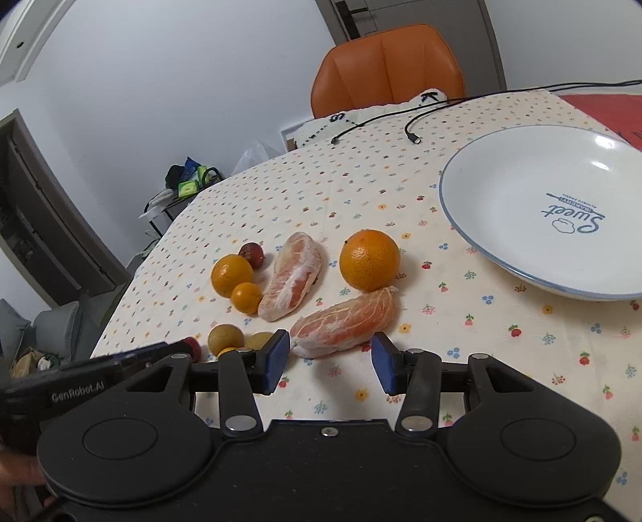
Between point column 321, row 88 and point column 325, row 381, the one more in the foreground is point column 325, row 381.
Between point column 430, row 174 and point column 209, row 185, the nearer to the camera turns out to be point column 430, row 174.
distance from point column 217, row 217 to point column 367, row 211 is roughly 0.252m
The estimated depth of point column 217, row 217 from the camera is 0.423m.
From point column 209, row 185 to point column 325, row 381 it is 1.800m.
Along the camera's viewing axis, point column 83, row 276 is 2.331m out.
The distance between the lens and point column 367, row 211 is 0.277m.
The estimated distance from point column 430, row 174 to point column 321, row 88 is 0.704m.
